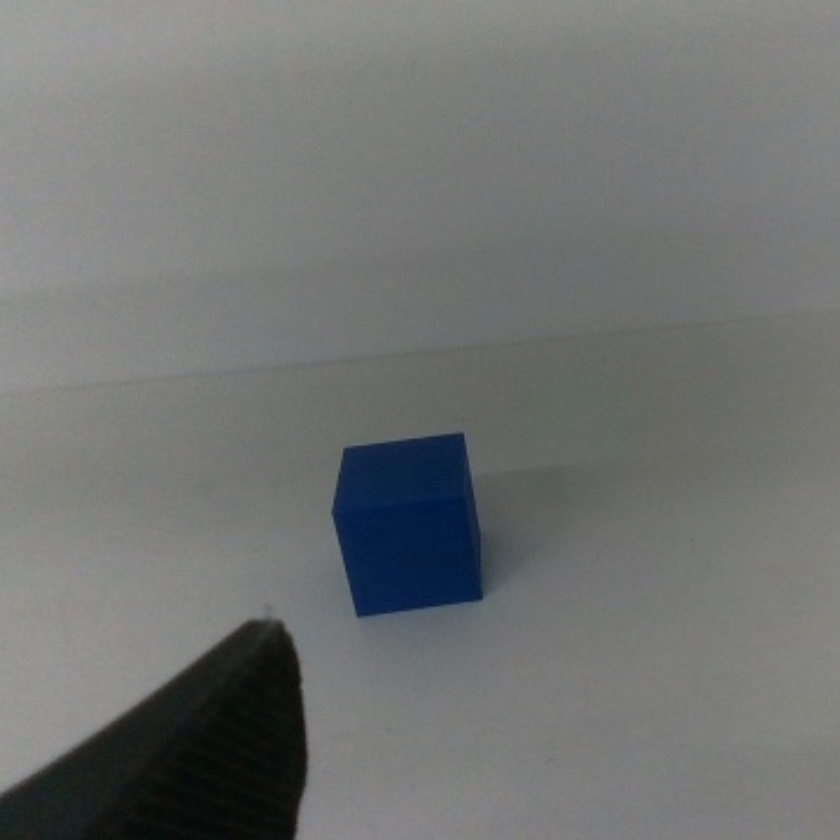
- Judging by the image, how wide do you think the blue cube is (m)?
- 0.052 m
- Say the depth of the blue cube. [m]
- 0.395 m
